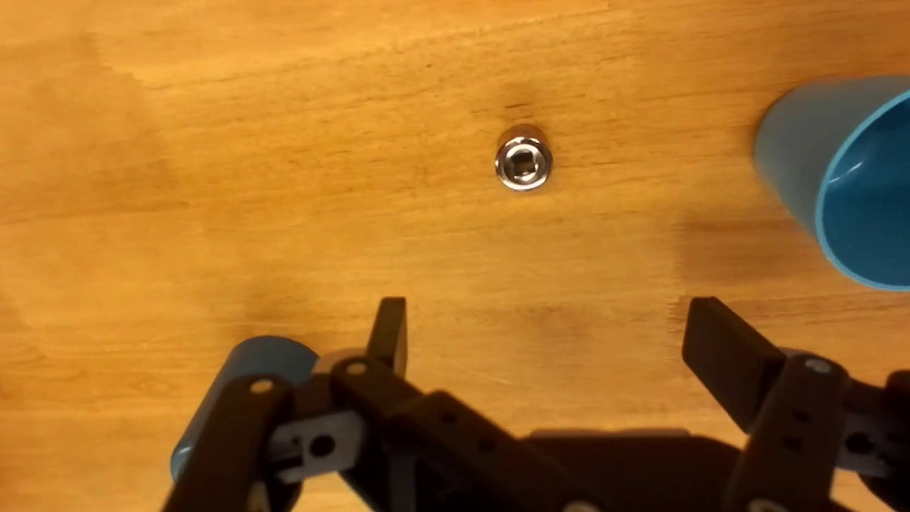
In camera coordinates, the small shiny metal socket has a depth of 10.1 in.
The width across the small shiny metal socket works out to 1.1 in.
